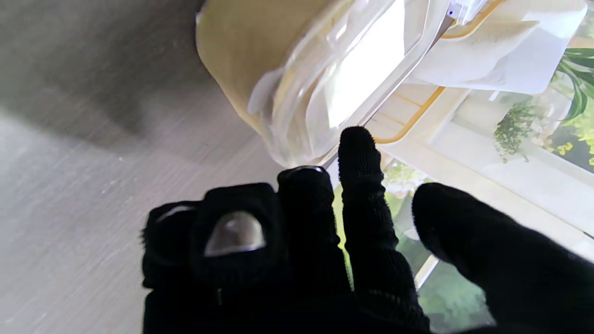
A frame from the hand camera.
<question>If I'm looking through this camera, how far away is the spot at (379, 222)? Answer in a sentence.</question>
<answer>The spot at (379, 222) lies at roughly 9.2 cm from the camera.</answer>
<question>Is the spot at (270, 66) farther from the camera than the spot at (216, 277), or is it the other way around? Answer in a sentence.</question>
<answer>Given the spot at (270, 66) and the spot at (216, 277), the farther one from the lens is the spot at (270, 66).</answer>
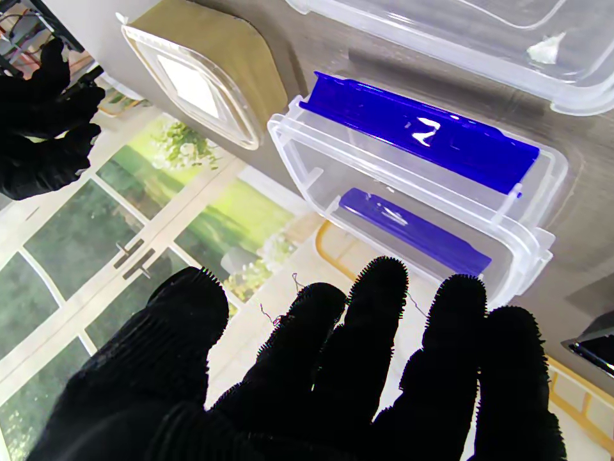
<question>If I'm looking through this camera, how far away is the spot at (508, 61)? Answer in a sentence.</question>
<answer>The spot at (508, 61) lies at roughly 16.7 cm from the camera.</answer>
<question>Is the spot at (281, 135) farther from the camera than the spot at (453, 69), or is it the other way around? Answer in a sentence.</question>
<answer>Given the spot at (281, 135) and the spot at (453, 69), the farther one from the lens is the spot at (281, 135).</answer>
